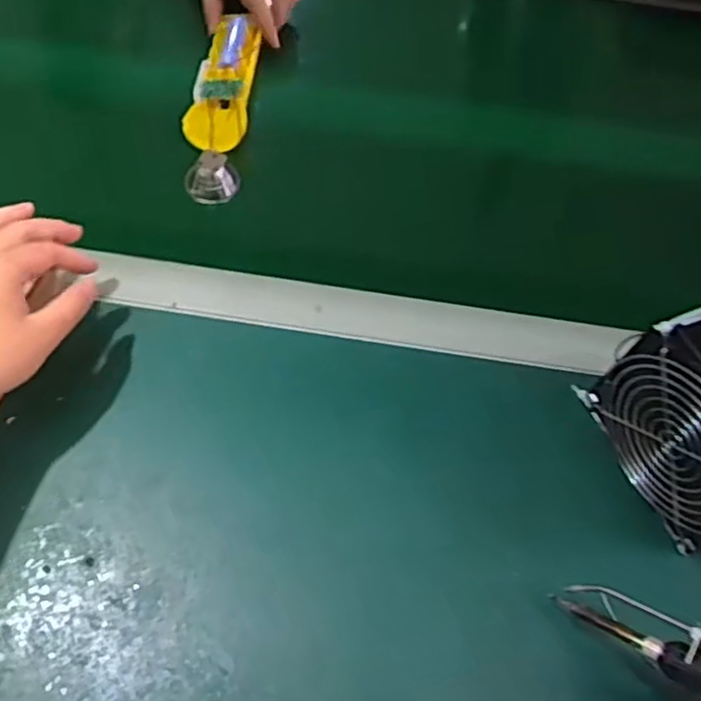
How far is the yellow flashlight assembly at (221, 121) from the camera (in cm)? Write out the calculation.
Opposite edges: (233, 14), (203, 205)
Physical size ≈ 17.2 cm
Apparent size = √((233 − 203)² + (205 − 14)²) = 193 px
Focal length ≈ 710 px
Distance from the camera = focal length × physical size ÷ apparent size = 710 × 17.2 ÷ 193 = 63.3 cm
